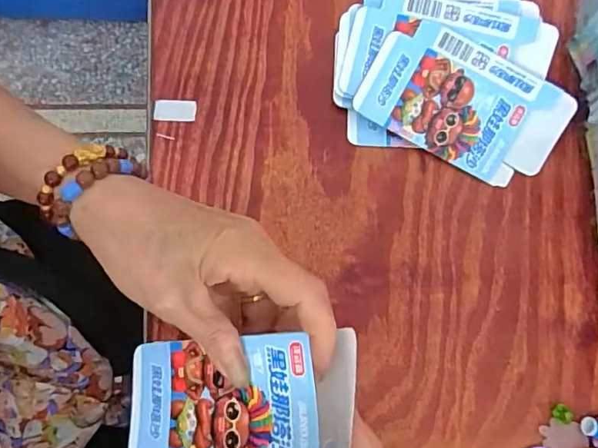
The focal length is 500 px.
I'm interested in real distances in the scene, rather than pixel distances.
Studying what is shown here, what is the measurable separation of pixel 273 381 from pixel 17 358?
0.195 metres

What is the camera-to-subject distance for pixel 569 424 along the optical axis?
346 millimetres

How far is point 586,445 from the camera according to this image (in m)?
0.344

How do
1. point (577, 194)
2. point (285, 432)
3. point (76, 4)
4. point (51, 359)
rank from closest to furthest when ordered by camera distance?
point (285, 432) < point (51, 359) < point (577, 194) < point (76, 4)

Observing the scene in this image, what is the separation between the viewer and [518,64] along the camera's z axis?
375 millimetres

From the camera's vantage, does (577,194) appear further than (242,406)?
Yes

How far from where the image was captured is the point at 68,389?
1.170 feet

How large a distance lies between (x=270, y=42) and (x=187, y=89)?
77 millimetres

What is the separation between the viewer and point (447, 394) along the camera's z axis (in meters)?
0.350

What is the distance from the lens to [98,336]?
0.419 m

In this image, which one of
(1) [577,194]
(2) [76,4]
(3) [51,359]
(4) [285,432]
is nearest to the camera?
(4) [285,432]

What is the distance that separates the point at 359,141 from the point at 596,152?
0.170 m

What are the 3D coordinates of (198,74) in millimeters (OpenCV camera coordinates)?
(-81, -119, 395)

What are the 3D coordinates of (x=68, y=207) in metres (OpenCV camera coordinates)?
(-0.114, -0.008, 0.243)

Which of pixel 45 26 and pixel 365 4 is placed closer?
pixel 365 4

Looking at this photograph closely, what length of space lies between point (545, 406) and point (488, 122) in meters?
0.206

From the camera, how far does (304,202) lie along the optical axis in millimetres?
376

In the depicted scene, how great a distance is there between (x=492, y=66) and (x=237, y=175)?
8.10 inches

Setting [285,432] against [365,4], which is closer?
[285,432]

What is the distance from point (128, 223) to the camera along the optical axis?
0.233 meters

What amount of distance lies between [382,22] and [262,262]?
23.3 centimetres

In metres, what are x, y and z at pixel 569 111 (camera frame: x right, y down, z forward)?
(0.200, -0.084, 0.378)

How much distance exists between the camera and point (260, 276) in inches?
9.04
